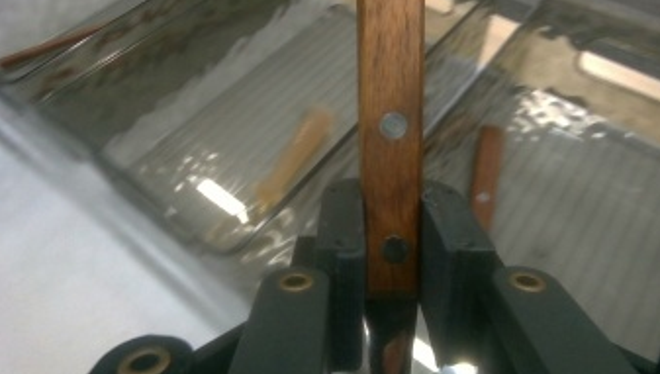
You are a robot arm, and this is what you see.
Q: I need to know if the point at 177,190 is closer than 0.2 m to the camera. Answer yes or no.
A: no
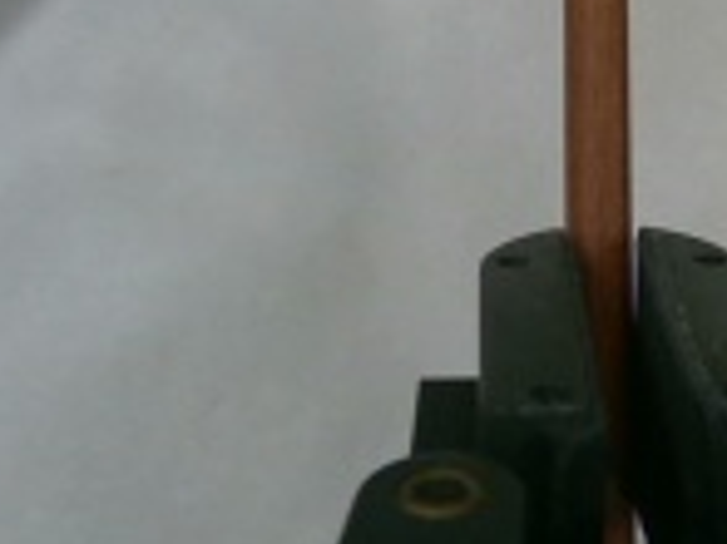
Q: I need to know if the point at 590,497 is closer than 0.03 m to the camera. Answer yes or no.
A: no
